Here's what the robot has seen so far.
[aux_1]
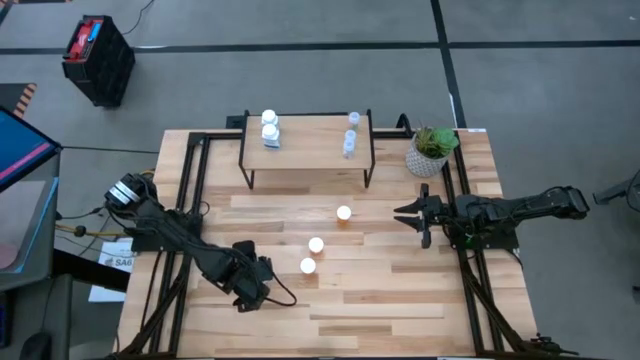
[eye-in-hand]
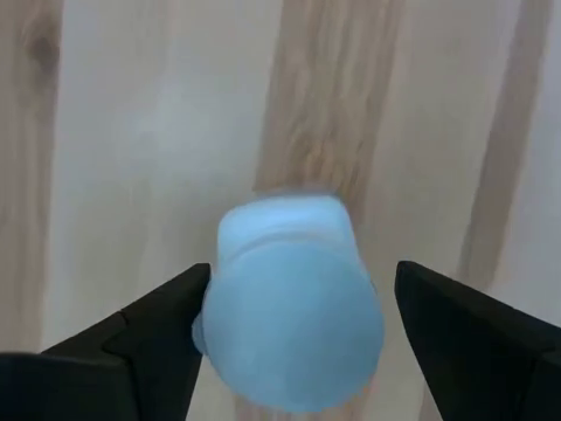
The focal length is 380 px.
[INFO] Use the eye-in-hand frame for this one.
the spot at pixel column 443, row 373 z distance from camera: 0.084 m
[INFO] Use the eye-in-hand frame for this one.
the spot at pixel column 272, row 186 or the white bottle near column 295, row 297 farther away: the spot at pixel column 272, row 186
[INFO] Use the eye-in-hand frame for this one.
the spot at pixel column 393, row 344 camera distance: 0.177 m
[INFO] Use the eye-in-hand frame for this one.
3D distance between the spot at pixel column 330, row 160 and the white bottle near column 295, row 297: 0.095 m
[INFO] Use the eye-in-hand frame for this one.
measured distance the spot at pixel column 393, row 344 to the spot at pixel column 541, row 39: 0.143 m
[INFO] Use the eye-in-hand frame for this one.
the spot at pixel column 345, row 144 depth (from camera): 0.161 m
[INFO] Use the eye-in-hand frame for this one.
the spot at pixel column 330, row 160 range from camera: 0.162 m
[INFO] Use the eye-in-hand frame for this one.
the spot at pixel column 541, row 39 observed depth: 0.155 m
